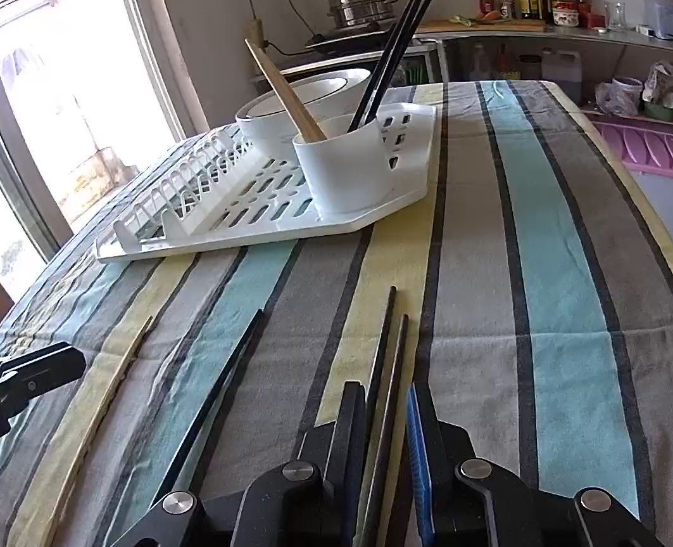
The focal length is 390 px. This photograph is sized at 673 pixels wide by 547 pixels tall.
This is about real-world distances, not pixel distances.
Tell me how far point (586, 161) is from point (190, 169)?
1.505ft

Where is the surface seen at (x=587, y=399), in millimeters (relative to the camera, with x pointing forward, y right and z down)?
(144, 113, 57)

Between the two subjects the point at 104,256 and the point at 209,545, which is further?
the point at 104,256

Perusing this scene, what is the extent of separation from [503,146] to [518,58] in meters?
1.24

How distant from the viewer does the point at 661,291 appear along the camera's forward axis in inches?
6.66

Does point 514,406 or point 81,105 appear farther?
point 81,105

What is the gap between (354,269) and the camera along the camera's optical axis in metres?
0.26

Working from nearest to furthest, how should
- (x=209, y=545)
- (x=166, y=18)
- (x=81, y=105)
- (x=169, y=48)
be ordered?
(x=209, y=545), (x=166, y=18), (x=169, y=48), (x=81, y=105)

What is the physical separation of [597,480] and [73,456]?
301 millimetres

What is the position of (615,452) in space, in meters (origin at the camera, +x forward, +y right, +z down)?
(0.120, 0.116, 0.075)

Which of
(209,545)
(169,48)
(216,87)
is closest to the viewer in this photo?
(209,545)

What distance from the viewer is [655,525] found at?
8.8cm

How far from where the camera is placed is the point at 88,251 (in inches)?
18.10

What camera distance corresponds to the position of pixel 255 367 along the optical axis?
21.8 centimetres

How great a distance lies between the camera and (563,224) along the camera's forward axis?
23.8 cm

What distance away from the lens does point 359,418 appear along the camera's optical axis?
0.10m

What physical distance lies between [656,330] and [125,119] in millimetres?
3233

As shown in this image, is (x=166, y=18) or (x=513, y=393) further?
(x=166, y=18)

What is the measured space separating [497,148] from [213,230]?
28.4cm

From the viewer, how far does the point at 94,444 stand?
202 millimetres

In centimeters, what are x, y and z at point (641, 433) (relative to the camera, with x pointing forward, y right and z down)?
(12.0, 13.1, 6.9)

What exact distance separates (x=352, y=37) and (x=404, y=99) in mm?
828

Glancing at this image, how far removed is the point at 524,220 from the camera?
0.830 feet
